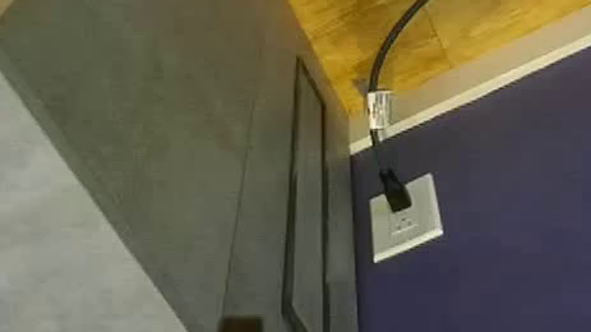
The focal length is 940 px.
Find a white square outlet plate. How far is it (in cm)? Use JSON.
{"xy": [407, 227], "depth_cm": 98.9}
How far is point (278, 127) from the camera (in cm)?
88.3
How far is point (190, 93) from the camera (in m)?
0.669
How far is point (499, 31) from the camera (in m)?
1.208
